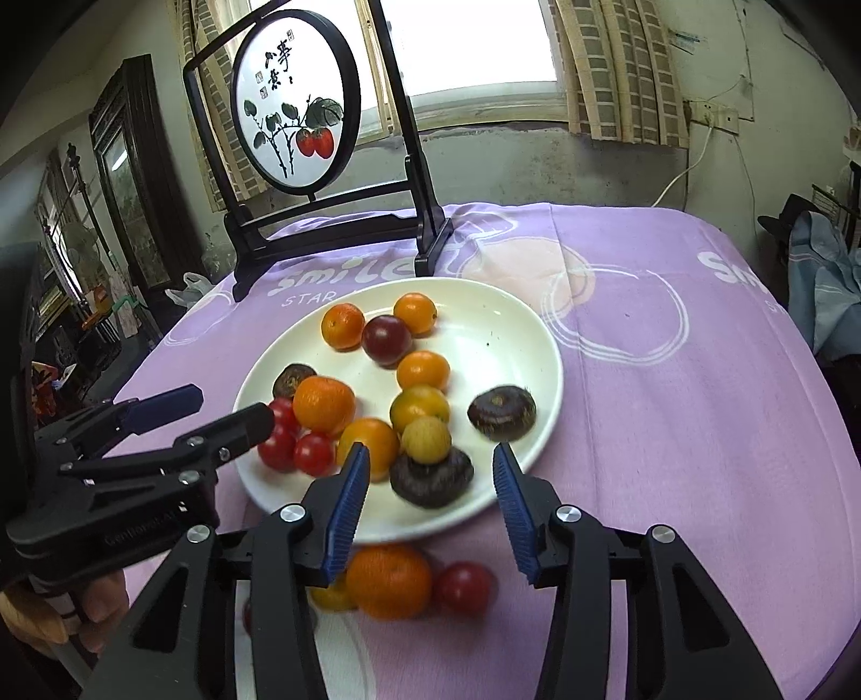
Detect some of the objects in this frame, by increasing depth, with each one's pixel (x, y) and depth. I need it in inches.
red cherry tomato: [465, 589]; 5.1 in
dark brown water chestnut: [437, 485]; 6.5 in
dark brown water chestnut: [502, 413]; 7.7 in
red cherry tomato: [313, 454]; 7.7 in
dark brown water chestnut: [285, 386]; 10.0 in
white plate: [489, 338]; 11.0 in
red cherry tomato: [323, 138]; 12.9 in
white plastic bag: [197, 285]; 38.8 in

